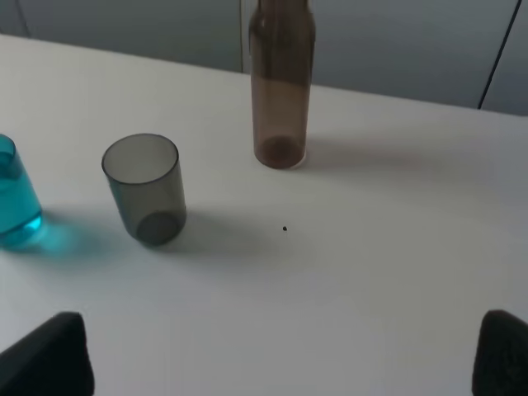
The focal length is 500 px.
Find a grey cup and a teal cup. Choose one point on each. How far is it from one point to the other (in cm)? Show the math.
Grey cup: pixel (146, 188), depth: about 39.6 cm
Teal cup: pixel (14, 199), depth: about 42.3 cm
Offset across the image: about 11.6 cm
Depth offset = 42.3 - 39.6 = 2.7 cm
Straight-line distance = sqrt(offset across the image^2 + depth offset^2) = sqrt(11.6^2 + 2.7^2) = 11.9 cm
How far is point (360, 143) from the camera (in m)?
0.558
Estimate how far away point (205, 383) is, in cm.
35.8
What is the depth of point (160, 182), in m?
0.400
